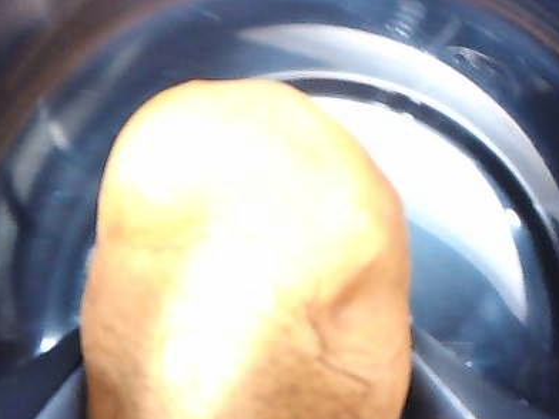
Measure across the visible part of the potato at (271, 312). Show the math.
Actual size ≈ 4.9 cm
Edges: (81, 312), (409, 312)
Size in pixels = 409 - 81 = 328 px
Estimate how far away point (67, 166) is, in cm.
18.2
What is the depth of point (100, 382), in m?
0.093
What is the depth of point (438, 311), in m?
0.201
